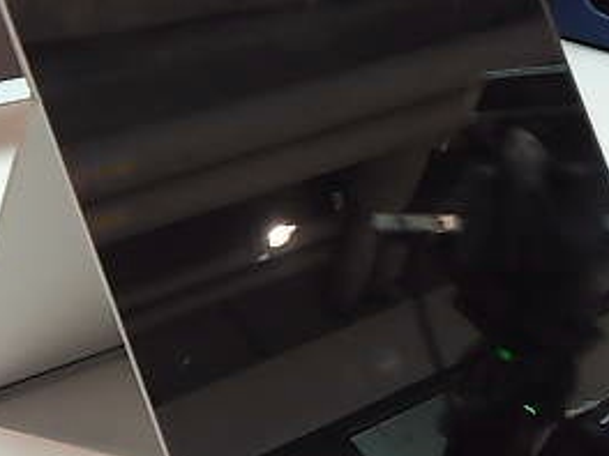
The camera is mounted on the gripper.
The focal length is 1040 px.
distance from camera to the spot at pixel (596,249)? Reply in plain English. About 36.2 cm.
What's the distance between the spot at pixel (211,173) and the spot at pixel (444,358)? Reply in plain English. Roughly 9.4 cm.
Give me the depth of the spot at pixel (444,358). Reply in plain English. It's 32.5 cm away.
